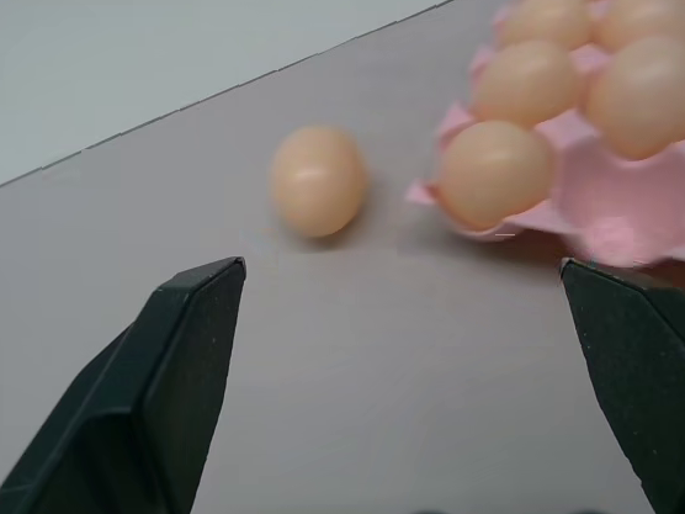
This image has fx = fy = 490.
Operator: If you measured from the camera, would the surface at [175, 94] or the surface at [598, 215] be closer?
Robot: The surface at [598, 215]
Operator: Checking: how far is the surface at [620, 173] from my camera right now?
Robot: 163 millimetres
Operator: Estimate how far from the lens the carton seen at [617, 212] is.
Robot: 159 millimetres
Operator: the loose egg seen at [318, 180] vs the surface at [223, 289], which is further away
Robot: The loose egg seen at [318, 180]
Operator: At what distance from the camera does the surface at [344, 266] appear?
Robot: 176 millimetres
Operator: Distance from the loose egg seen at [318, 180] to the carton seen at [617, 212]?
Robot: 103 millimetres
